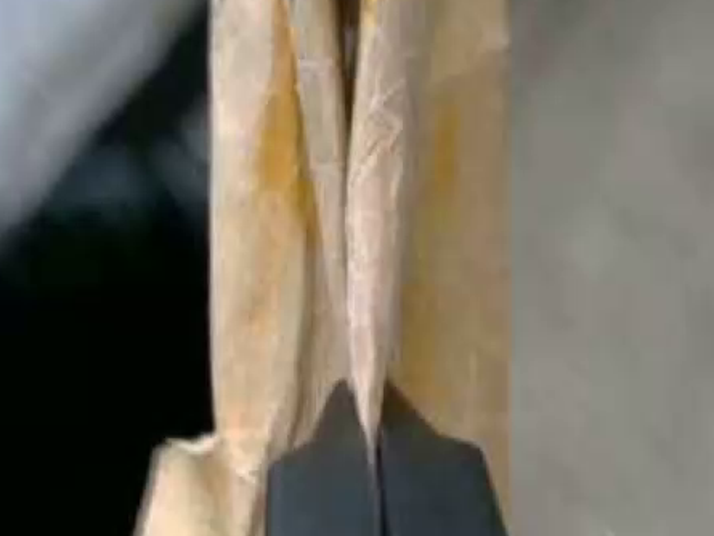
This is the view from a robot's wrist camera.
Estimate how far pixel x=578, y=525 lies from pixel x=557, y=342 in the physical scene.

~6.5 in

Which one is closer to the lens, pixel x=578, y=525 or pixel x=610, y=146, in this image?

pixel x=578, y=525

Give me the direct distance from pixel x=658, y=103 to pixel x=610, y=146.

~2.8 in

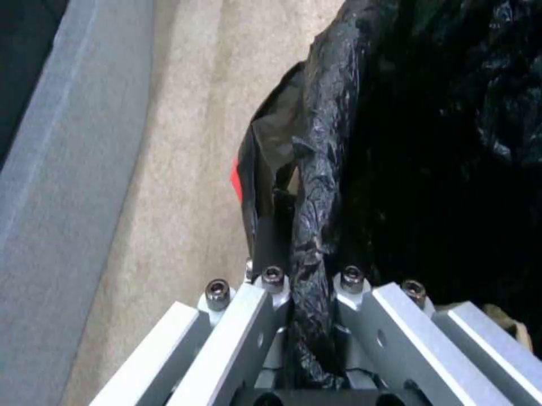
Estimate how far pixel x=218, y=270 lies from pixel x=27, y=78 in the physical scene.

~12.4 in

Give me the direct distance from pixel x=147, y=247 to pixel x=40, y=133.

~7.8 in

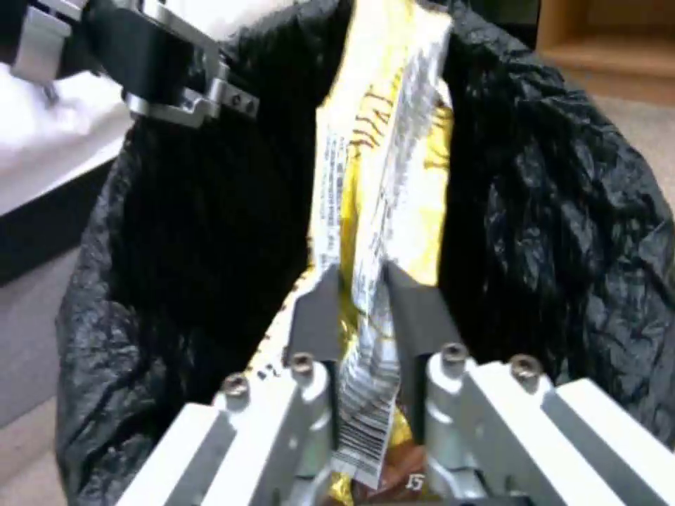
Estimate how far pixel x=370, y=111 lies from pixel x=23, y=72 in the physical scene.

~5.8 in

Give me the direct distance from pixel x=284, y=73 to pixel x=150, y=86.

~4.1 in

